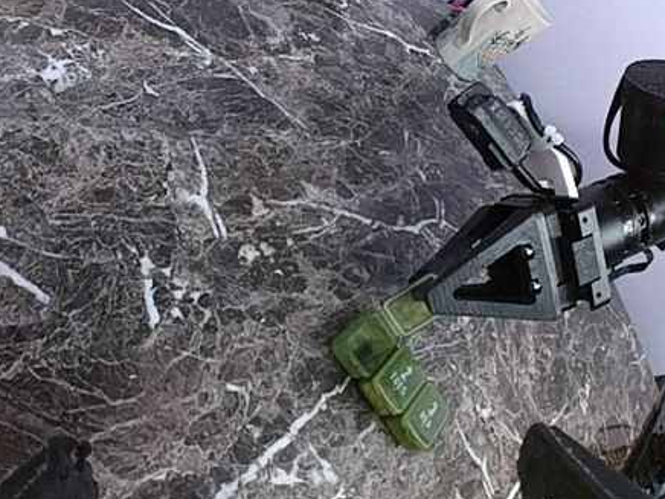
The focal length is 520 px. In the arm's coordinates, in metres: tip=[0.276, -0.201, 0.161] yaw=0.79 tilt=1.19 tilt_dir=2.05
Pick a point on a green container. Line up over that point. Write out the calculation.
Green container: at (394, 386)
Spot straight below the gripper: (99, 494)
Gap right in the image ≈ 0.156 m
Gap up in the image ≈ 0.074 m
Image right, in the arm's axes = (cos(yaw), sin(yaw)) = (cos(0.79), sin(0.79)) = (0.704, 0.710)
Image up, in the arm's axes = (-sin(yaw), cos(yaw)) = (-0.710, 0.704)
Move = gap right · image right + gap up · image up = 0.156 · (0.704, 0.710) + 0.074 · (-0.710, 0.704) = (0.057, 0.163) m
Target = tip + move = (0.276, -0.201) + (0.057, 0.163) = (0.333, -0.038) m
Distance to move = √(0.057² + 0.163²) = 0.173 m
Lined up before the move (within 0.02 m)? 0.173 ≥ 0.02, so no
